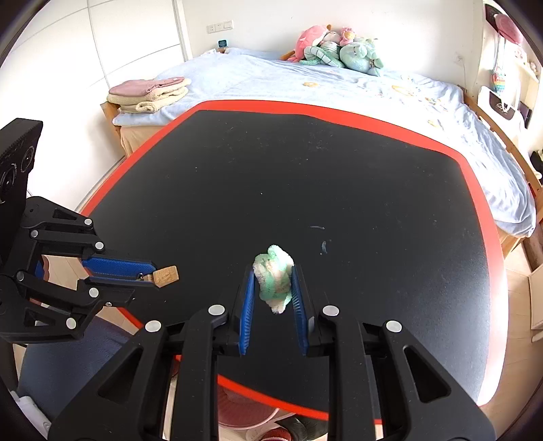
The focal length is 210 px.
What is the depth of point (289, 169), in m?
0.292
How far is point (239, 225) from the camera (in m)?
0.238
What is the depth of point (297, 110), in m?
0.420
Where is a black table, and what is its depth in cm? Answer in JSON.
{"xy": [339, 176], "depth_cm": 27.7}
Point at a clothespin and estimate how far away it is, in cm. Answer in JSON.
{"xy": [166, 276], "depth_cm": 13.5}
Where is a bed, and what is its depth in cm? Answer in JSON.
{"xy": [339, 84], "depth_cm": 72.5}
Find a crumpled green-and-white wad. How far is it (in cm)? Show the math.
Location: (274, 278)
Endpoints: (258, 283), (290, 275)
Span in pixels = √((290 − 258)² + (283 − 275)²) = 33 px
True span ≈ 1.8 cm
Distance = focal length × true span ÷ span in pixels = 210 × 1.8 ÷ 33 = 11.5 cm
